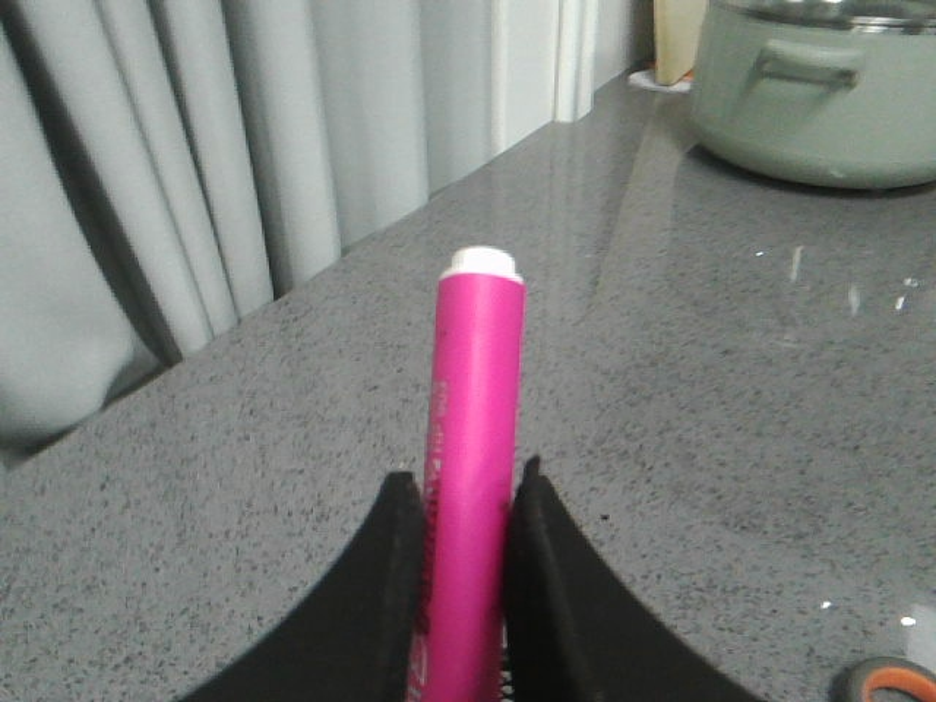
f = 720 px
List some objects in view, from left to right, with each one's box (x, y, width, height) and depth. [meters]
- gray curtain: [0, 0, 629, 456]; 0.400 m
- green cooking pot: [692, 0, 244, 189]; 0.530 m

